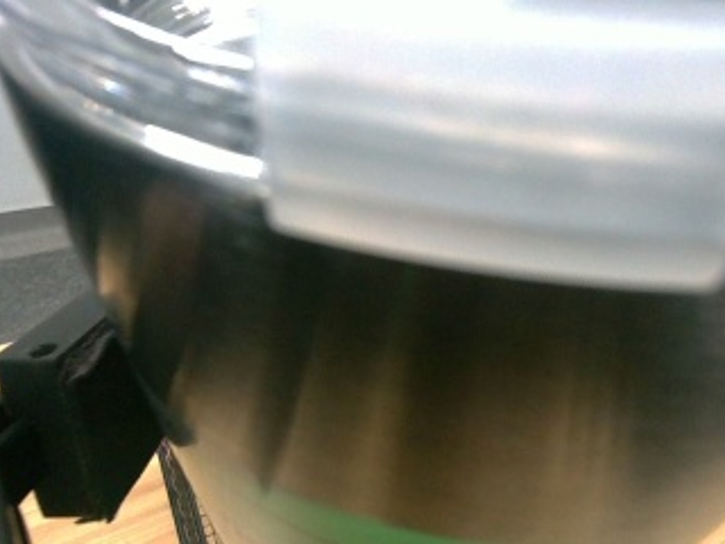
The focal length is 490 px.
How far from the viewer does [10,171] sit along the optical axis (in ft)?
4.84

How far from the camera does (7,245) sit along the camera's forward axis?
1.49m

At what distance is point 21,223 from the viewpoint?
5.098 feet

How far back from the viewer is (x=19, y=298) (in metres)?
1.32
